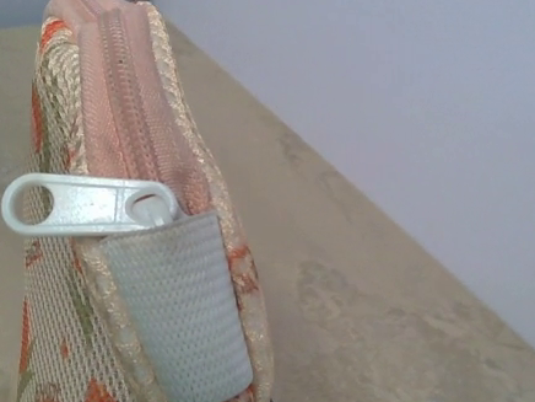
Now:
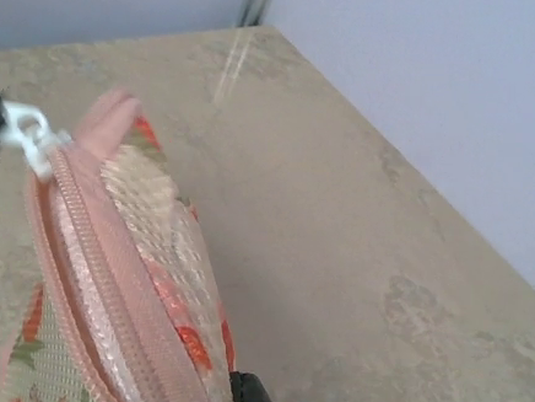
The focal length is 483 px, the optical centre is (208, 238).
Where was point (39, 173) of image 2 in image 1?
moved
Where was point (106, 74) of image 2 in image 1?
out of view
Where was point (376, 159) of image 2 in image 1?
[276, 145]
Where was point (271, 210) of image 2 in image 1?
hidden
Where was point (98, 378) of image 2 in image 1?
moved
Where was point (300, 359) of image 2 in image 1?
hidden
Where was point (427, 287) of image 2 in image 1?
[338, 269]
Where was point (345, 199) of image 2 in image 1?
[249, 187]
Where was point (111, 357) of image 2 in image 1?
moved
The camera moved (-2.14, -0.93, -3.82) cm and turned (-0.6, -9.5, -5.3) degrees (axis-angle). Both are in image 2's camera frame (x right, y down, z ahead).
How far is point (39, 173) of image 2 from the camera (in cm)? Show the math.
Same point in image 1: it moved, so can't triangulate
Depth ≈ 8.7 cm
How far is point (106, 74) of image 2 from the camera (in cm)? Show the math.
Same point in image 1: out of view, so can't triangulate
Depth ≈ 58.0 cm
